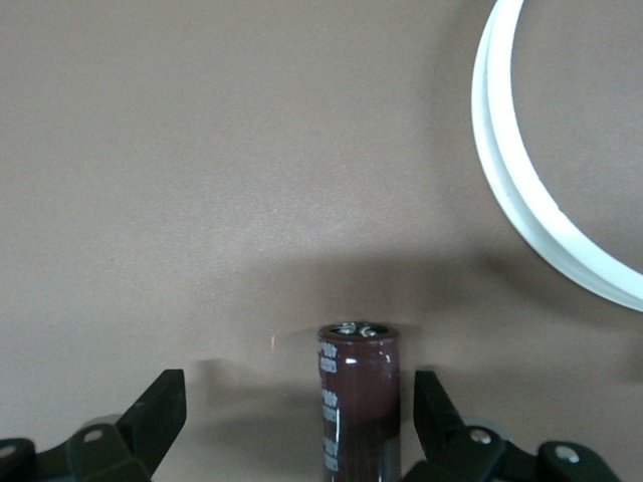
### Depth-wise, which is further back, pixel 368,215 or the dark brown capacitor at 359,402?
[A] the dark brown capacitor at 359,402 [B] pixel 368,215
[B]

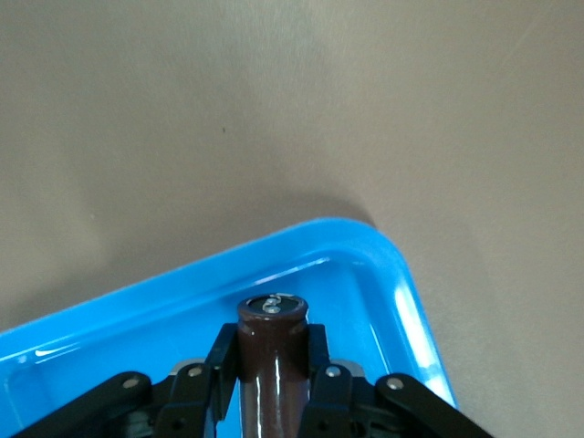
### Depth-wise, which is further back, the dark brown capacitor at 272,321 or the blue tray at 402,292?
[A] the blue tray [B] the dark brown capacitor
[A]

